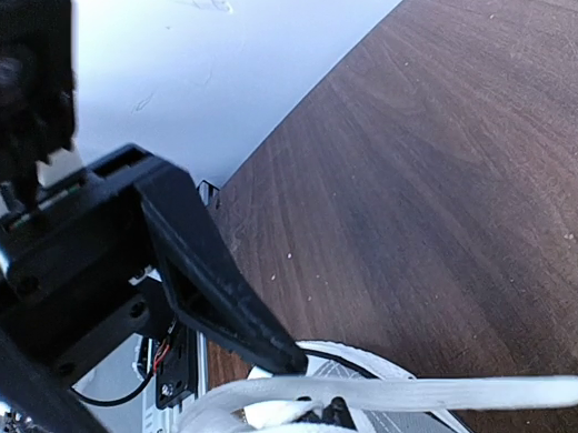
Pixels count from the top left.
Operator: quick q: point (431, 374) farther from cam than point (487, 30)? (yes/no)
Robot: no
Operator: quick q: point (61, 218) farther from cam than point (205, 141)? (yes/no)
Robot: no
Operator: quick q: point (516, 223) farther from cam than point (295, 121)? (yes/no)
Robot: no
Operator: Quick one: depth of point (16, 381) in inches?
Robot: About 2.9 in from the camera.
Operator: how far is it point (16, 381) to point (516, 223)
[inches]
Robot: About 8.1 in apart.
